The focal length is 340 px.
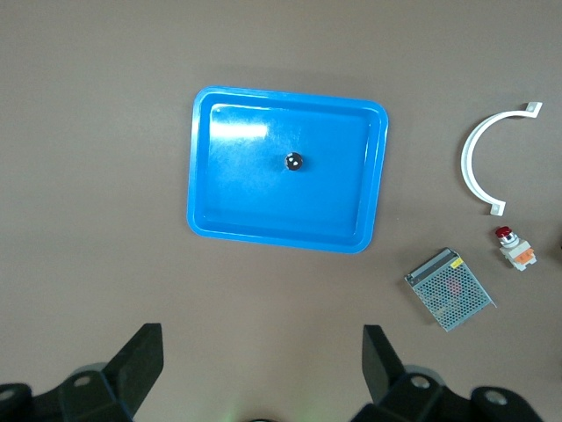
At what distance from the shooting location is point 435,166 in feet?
1.99

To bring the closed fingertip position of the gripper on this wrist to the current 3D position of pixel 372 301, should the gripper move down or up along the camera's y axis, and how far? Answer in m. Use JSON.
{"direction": "down", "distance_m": 0.104}

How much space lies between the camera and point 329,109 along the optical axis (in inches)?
23.07

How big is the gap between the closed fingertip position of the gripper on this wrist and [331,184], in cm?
48.1

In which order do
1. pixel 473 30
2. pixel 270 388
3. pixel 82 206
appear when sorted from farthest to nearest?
1. pixel 270 388
2. pixel 82 206
3. pixel 473 30

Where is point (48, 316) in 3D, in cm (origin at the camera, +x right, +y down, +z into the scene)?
(-48.1, 20.7, 69.1)

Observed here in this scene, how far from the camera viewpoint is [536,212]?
0.61m

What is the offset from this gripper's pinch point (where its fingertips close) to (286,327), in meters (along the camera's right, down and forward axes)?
(0.016, 0.160, 0.507)

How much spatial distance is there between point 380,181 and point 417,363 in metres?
0.37

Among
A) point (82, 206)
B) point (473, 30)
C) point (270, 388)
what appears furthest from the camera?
point (270, 388)

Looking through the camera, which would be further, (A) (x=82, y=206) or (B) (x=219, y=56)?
(A) (x=82, y=206)

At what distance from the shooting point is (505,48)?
570 mm

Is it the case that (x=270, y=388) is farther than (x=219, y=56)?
Yes

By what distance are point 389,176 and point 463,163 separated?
0.13 metres

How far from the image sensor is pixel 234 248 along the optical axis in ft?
2.13

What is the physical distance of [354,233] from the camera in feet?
2.06

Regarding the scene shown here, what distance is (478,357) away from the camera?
26.09 inches

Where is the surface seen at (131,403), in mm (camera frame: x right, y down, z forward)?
(-55, 68, 122)

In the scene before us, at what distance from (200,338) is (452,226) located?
53.3 cm

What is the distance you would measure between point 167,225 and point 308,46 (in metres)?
0.41

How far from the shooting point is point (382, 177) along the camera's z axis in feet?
2.02

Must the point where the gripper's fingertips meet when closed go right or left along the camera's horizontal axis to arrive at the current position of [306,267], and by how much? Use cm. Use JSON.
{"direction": "right", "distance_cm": 5.3}

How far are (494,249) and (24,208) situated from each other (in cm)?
89.9

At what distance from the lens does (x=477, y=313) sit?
648 mm

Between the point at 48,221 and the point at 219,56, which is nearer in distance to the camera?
the point at 219,56

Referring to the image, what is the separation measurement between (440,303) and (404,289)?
0.218 ft

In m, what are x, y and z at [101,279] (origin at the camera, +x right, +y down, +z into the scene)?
(-0.362, 0.128, 0.672)
